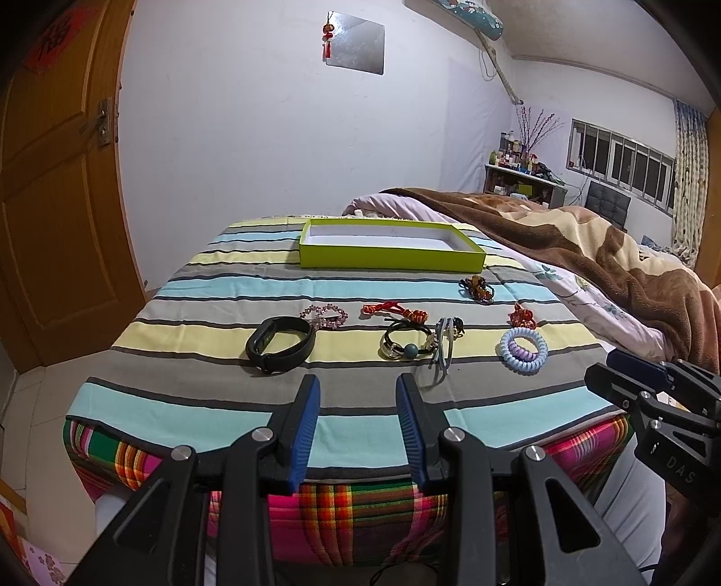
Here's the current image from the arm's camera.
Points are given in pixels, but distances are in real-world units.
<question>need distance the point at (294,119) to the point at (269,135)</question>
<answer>15.8 cm or so.</answer>
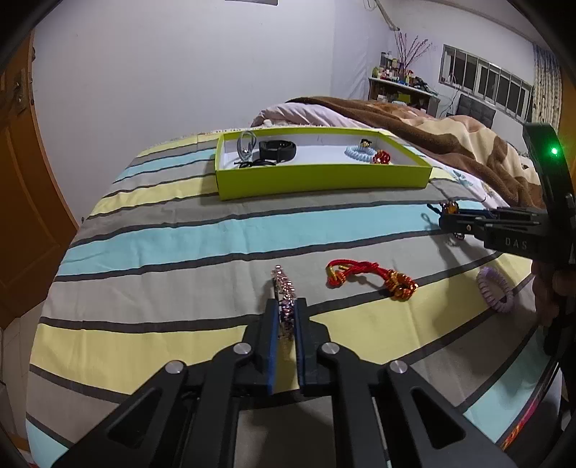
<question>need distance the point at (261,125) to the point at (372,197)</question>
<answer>60.8 cm or so.</answer>
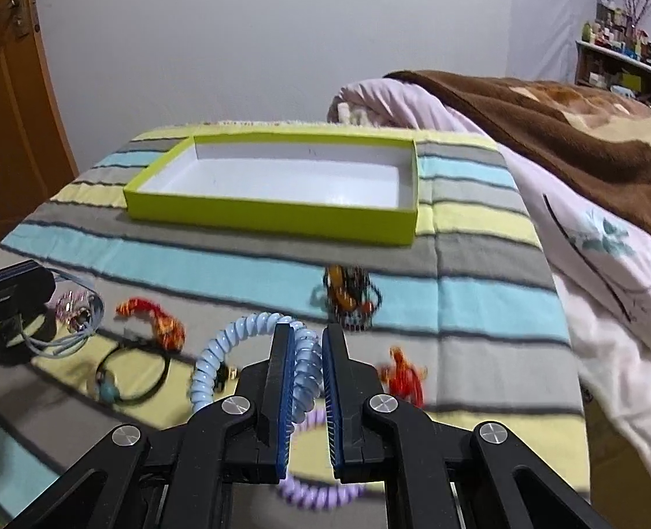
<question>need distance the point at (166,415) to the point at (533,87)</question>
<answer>100.3 cm or so.</answer>
